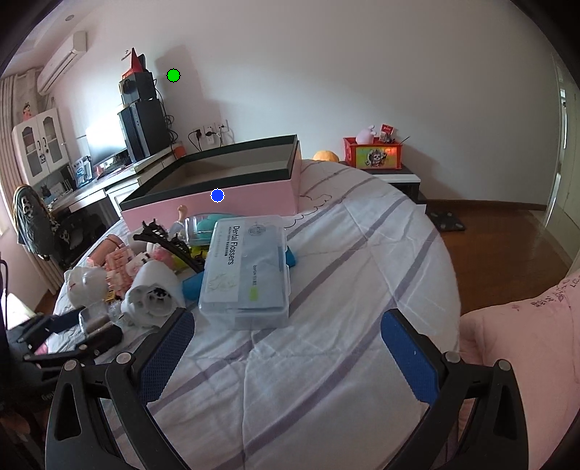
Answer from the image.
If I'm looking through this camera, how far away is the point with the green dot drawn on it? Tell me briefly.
1.025 meters or so.
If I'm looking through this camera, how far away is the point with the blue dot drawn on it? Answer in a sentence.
It's 0.263 meters away.
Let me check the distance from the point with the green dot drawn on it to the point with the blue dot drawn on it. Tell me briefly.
Roughly 1.515 meters.
